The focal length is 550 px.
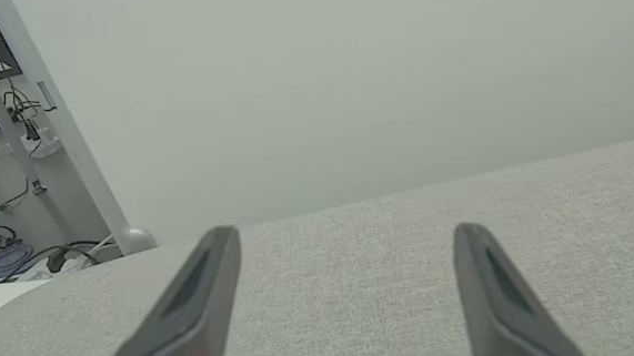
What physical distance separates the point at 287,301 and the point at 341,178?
0.366 metres

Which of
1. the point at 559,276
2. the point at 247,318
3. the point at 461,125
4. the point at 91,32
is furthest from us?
the point at 461,125

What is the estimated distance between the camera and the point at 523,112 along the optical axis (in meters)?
0.649

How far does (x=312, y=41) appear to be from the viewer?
1.986ft

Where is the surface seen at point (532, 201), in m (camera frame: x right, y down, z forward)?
(0.150, 0.016, 0.372)

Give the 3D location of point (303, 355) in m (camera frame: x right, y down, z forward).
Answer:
(-0.007, 0.099, 0.297)

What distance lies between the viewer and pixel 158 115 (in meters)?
0.652

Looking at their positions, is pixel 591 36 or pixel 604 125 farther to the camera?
pixel 604 125

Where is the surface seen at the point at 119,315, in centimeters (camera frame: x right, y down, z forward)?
(-14.0, 9.8, 38.1)

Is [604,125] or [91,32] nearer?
[91,32]

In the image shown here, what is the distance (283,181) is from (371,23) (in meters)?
0.224

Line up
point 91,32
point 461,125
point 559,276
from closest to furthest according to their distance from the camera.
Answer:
point 559,276 → point 91,32 → point 461,125

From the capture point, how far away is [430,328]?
11.41 inches

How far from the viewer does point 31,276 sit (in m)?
1.104

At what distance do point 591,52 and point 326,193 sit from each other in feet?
1.152

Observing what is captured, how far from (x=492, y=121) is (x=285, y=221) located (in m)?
0.330

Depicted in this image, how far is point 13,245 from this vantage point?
4.278ft

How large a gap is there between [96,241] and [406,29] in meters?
0.948

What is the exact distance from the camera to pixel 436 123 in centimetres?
65.6

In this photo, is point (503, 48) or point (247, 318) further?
point (503, 48)

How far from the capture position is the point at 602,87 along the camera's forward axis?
0.633m

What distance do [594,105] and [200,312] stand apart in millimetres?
671

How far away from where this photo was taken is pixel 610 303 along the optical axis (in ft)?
0.895
